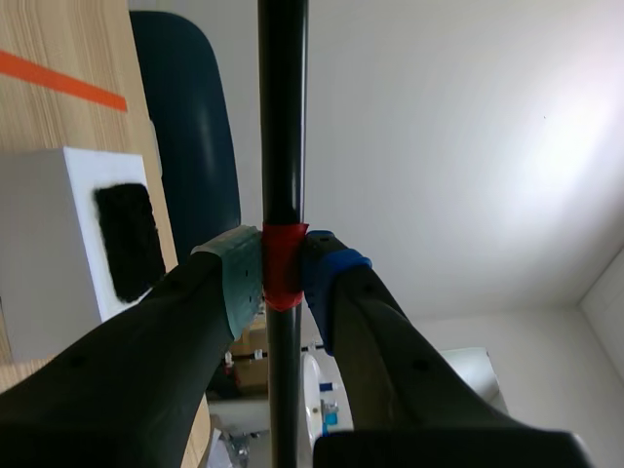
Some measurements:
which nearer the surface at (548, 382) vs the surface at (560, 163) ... the surface at (560, 163)
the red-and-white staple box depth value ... can't see any red-and-white staple box
